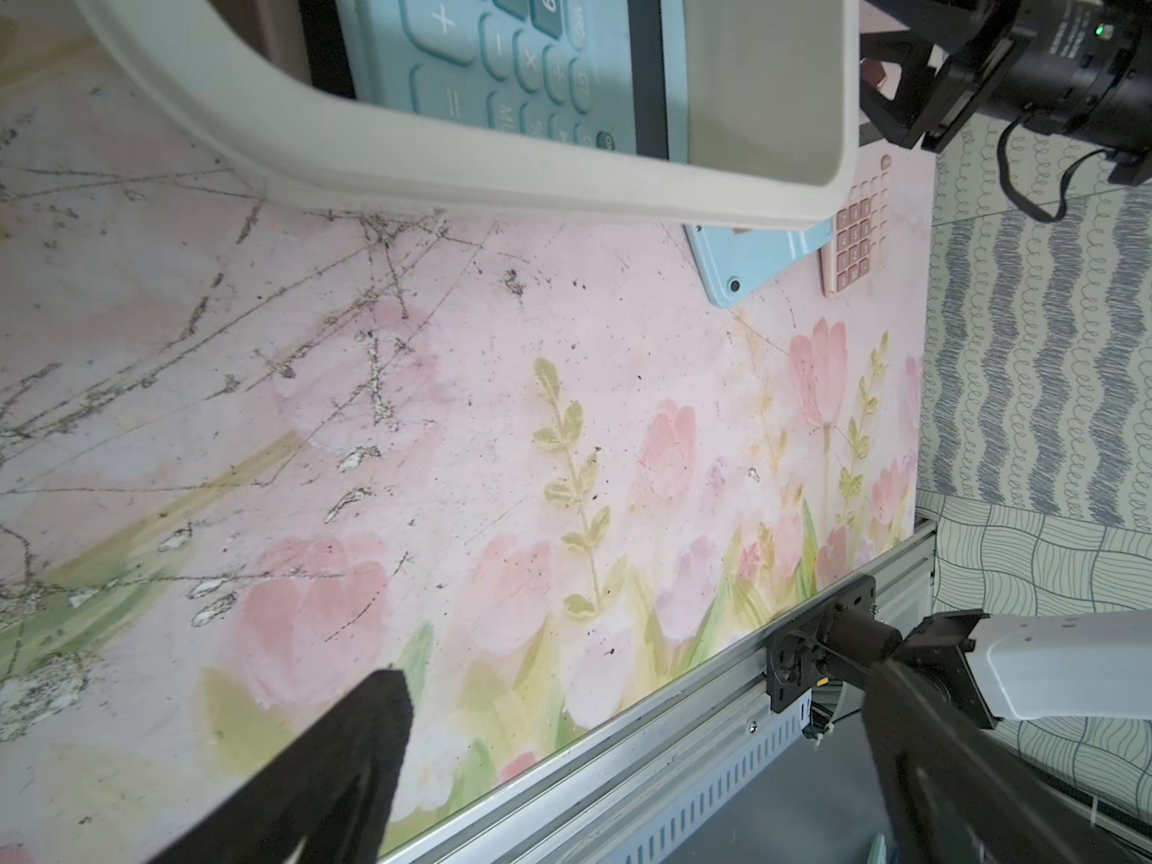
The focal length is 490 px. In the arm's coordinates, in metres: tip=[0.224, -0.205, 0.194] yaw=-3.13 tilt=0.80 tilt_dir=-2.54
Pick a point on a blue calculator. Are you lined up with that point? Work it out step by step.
Blue calculator: pixel (553, 70)
Spot straight below the gripper: (395, 519)
Gap right in the picture ≈ 0.039 m
Gap up in the picture ≈ 0.170 m
Picture right, in the arm's axes = (cos(yaw), sin(yaw)) = (cos(-3.13), sin(-3.13)) = (-1.000, -0.012)
Picture up, in the arm's axes = (-sin(yaw), cos(yaw)) = (0.012, -1.000)
Move = gap right * picture right + gap up * picture up = 0.039 * (-1.000, -0.012) + 0.170 * (0.012, -1.000) = (-0.037, -0.170) m
New position = tip + move = (0.224, -0.205) + (-0.037, -0.170) = (0.187, -0.375) m
Distance to move = sqrt((-0.037)^2 + (-0.170)^2) = 0.174 m
Lined up (within 0.02 m)? 0.174 >= 0.02, so no
